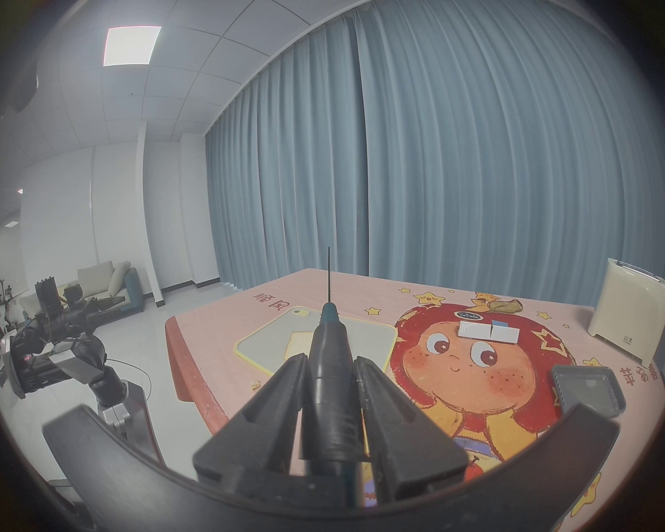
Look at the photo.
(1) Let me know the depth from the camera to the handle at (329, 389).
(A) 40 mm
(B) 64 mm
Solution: B
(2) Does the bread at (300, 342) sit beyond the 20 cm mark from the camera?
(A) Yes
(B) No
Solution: A
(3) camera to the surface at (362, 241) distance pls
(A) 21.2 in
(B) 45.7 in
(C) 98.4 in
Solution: B
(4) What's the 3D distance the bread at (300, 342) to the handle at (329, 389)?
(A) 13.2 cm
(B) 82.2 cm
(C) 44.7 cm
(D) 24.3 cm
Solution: D
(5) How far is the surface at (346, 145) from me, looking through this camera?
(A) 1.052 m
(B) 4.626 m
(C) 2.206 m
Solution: A
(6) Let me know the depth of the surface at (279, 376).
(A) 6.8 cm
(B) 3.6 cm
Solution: A
